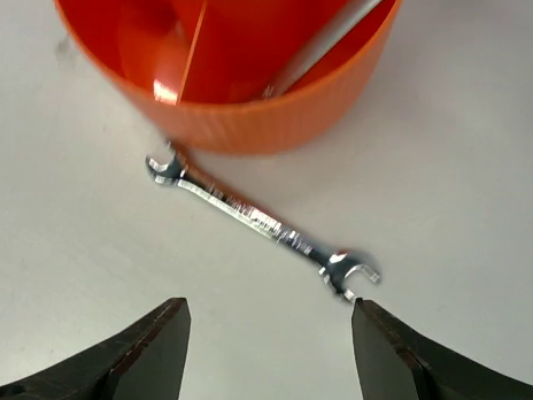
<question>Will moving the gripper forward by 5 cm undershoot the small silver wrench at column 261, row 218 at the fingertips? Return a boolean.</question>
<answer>True</answer>
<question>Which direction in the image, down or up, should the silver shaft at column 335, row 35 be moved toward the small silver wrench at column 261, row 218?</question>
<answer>Down.</answer>
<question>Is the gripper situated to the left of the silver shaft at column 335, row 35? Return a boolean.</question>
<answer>True</answer>
